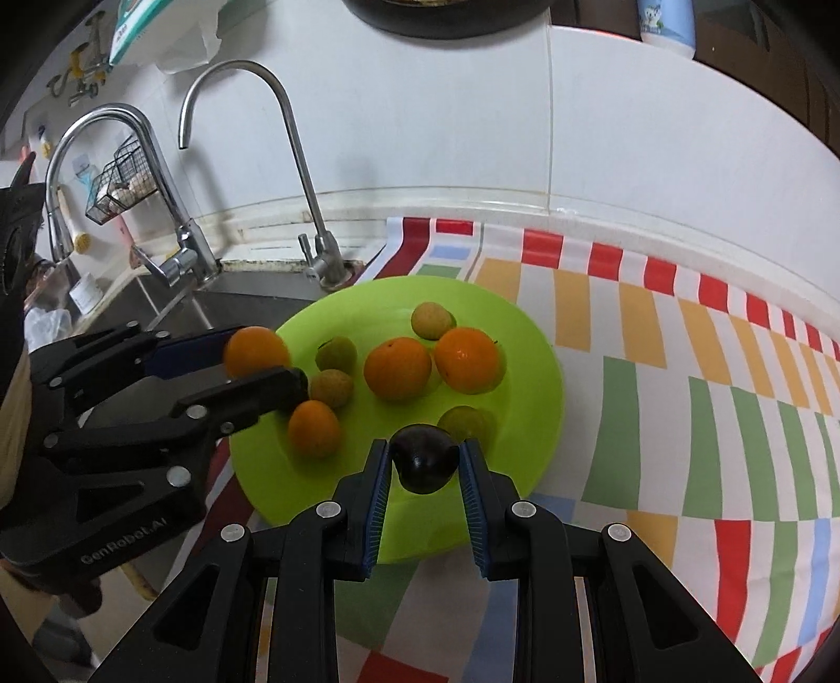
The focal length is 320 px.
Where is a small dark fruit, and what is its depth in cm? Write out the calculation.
Location: (424, 454)
Opposite edges: (412, 424), (439, 488)
Size in pixels = sqrt((439 - 412)^2 + (488 - 424)^2) = 69 px
True size ≈ 2.7 cm
Distance from the camera = focal length * true size / size in pixels = 320 * 2.7 / 69 = 12.5 cm
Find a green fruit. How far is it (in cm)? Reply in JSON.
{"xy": [336, 354], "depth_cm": 21.2}
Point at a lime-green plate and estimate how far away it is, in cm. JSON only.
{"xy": [281, 485], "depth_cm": 16.3}
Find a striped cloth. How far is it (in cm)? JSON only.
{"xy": [657, 406], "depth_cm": 18.1}
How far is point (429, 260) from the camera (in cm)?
32.8
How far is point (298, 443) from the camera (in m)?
0.170
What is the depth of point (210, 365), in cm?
13.0
